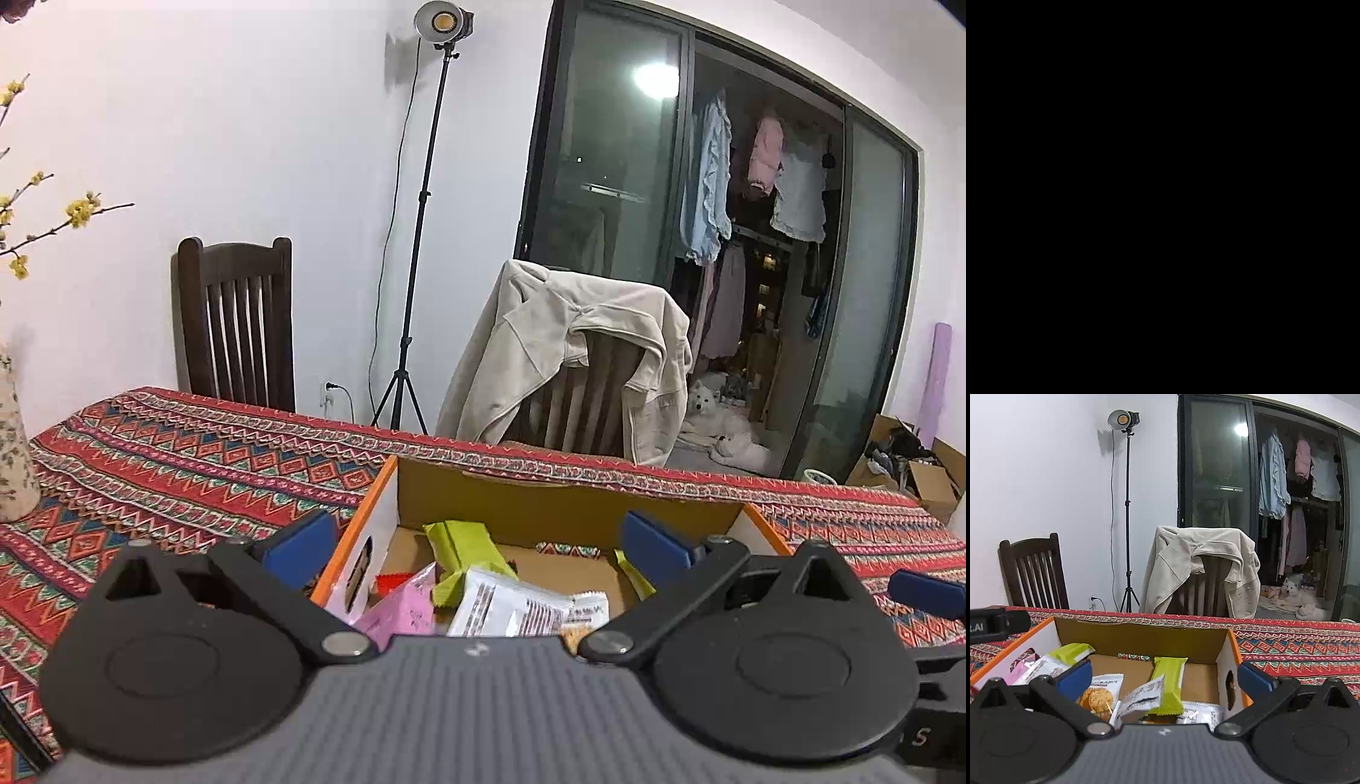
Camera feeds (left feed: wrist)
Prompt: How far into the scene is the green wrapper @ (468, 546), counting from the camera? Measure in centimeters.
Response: 28.2 centimeters

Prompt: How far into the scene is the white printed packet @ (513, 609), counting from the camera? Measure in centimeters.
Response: 21.6 centimeters

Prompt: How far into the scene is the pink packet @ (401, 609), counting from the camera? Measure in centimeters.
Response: 21.4 centimeters

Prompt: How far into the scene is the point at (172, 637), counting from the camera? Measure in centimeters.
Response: 4.9 centimeters

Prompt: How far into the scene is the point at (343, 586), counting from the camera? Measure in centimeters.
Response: 23.6 centimeters

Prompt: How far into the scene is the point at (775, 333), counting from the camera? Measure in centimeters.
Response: 329.3 centimeters

